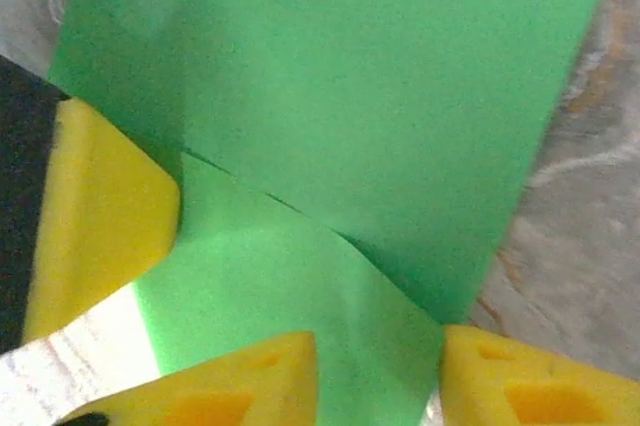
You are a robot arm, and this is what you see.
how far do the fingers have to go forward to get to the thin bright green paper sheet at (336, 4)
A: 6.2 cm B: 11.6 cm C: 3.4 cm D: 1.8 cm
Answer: C
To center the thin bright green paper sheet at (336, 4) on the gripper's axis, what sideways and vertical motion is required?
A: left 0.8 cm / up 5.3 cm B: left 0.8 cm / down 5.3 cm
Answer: A
